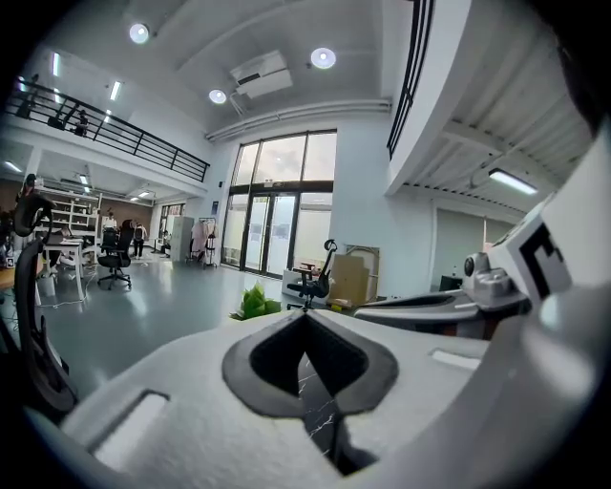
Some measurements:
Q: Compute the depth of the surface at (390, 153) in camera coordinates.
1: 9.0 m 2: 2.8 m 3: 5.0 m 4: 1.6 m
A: 2
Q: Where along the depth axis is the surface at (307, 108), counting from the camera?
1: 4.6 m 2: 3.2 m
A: 2
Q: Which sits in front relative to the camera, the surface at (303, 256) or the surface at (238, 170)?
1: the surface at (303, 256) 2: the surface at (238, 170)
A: 1
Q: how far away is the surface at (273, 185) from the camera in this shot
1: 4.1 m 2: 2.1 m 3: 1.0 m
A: 1
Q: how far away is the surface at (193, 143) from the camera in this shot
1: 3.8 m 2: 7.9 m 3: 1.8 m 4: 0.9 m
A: 1
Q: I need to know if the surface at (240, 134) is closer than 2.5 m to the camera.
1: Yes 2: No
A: 2
